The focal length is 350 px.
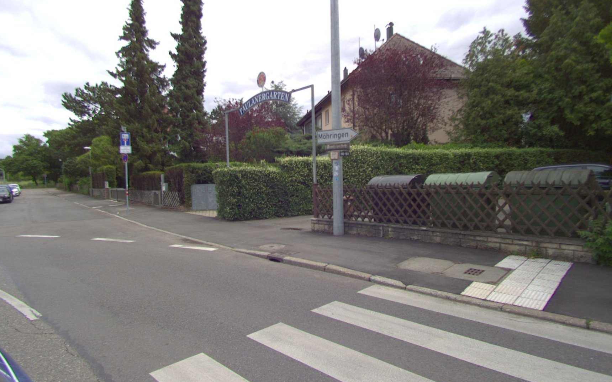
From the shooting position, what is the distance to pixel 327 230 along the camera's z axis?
31.1ft

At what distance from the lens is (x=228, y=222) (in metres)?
12.7

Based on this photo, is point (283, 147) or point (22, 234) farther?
point (283, 147)

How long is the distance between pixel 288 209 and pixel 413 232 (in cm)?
649

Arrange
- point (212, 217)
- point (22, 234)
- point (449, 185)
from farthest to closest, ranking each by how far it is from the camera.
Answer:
point (212, 217) > point (22, 234) > point (449, 185)

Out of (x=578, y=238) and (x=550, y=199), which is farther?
(x=550, y=199)

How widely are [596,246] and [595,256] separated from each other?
6.3 inches

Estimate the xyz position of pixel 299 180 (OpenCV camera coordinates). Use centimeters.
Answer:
(-27, -38, 1362)

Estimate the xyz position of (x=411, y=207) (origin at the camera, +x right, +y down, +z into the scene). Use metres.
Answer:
(2.29, 0.36, 7.86)

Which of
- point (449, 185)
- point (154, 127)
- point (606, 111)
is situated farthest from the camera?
point (154, 127)

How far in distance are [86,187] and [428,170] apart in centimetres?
3936

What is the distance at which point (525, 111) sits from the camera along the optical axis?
55.3 feet

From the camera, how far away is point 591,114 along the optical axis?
17.2 meters

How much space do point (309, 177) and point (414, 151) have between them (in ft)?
15.0

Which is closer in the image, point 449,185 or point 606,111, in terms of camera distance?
point 449,185

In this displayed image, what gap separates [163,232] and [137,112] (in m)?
14.9

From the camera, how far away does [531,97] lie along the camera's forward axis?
1681 centimetres

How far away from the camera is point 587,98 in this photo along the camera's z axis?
16851mm

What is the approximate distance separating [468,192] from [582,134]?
15.4 meters

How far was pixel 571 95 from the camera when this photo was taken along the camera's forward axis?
670 inches

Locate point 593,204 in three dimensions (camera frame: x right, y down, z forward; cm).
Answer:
(442, 21, 570)

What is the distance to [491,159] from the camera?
1591cm

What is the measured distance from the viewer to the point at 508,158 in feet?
53.4
